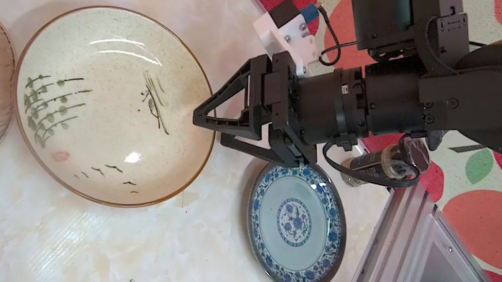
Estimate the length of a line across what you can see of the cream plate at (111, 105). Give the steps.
True size ≈ 17.7 cm
Edges: (115, 7), (115, 206)
Size in pixels = 206 - 7 = 199 px
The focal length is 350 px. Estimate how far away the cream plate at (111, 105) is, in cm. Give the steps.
Distance from the camera = focal length × true size / size in pixels = 350 × 17.7 / 199 = 31.1 cm
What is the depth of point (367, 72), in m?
0.27
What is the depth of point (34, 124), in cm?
28.7
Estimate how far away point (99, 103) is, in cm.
33.1
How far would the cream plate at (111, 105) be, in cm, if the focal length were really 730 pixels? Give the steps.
Distance from the camera = focal length × true size / size in pixels = 730 × 17.7 / 199 = 64.9 cm
